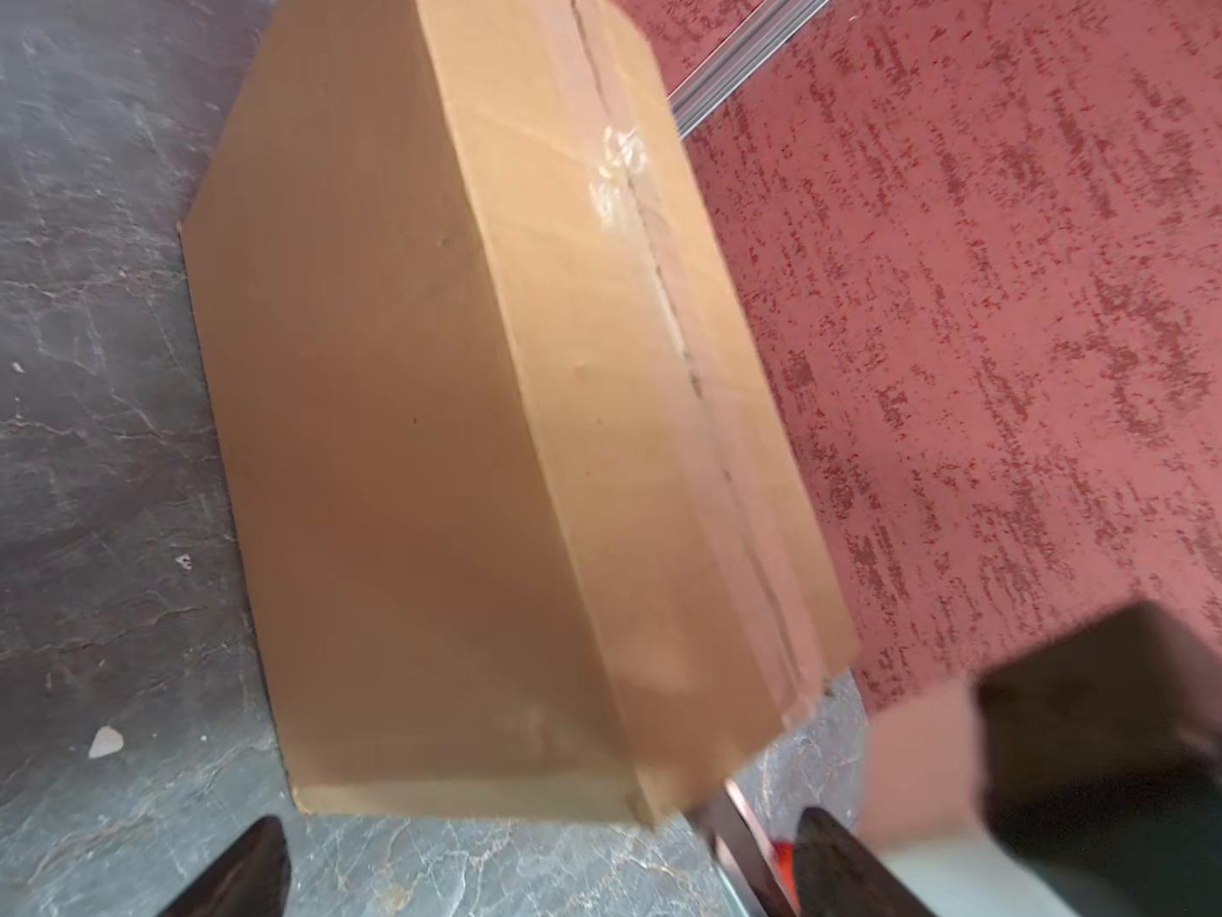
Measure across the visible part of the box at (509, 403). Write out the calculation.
Real size ≈ 20.0 cm
Endpoints: (224, 459), (756, 356)
Size in pixels = √((756 − 224)² + (459 − 356)²) = 542 px
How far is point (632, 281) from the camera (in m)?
0.16
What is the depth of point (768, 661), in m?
0.15
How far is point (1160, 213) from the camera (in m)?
0.46
